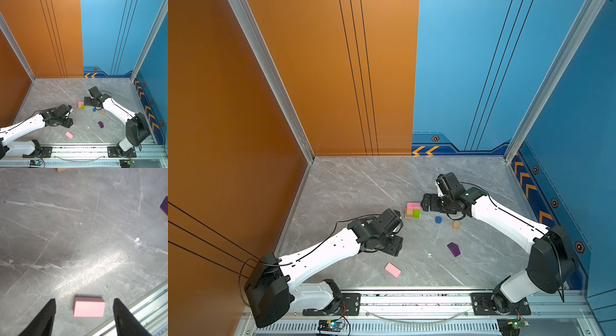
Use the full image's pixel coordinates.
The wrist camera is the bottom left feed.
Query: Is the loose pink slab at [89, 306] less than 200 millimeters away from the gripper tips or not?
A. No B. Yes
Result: B
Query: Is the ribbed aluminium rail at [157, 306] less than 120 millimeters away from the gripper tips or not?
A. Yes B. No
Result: B
